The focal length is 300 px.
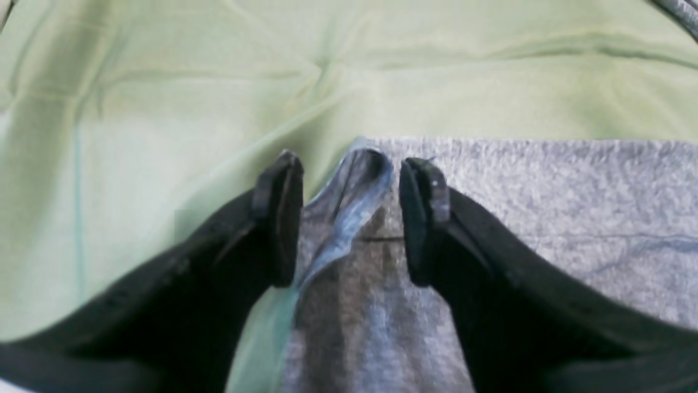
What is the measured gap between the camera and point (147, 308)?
5.5cm

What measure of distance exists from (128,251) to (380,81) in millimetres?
168

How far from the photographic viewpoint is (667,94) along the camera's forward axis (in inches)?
7.31

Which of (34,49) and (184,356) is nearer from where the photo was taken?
(184,356)

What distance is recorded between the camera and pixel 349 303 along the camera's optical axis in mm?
145

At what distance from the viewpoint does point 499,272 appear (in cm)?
6.4

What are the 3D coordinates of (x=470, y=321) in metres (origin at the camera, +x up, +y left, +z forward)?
(-0.032, -0.030, 0.077)

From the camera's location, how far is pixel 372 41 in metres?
0.187

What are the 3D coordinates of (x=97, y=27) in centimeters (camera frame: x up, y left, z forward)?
(10.8, 16.1, 18.2)

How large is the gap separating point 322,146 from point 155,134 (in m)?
0.095

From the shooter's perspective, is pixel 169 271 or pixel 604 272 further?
pixel 604 272

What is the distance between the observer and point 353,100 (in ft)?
0.570

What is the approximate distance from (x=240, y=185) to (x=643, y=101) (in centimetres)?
25.1

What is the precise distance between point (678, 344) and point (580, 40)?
0.719 ft

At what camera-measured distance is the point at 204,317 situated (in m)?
0.069

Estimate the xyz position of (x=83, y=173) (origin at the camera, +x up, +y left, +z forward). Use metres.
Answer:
(0.014, 0.150, 0.162)

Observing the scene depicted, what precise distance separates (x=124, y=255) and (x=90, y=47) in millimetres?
131

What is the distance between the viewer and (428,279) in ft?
0.296

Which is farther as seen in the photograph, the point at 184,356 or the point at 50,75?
the point at 50,75

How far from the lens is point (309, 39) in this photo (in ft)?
0.605

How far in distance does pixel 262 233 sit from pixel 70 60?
0.644 ft
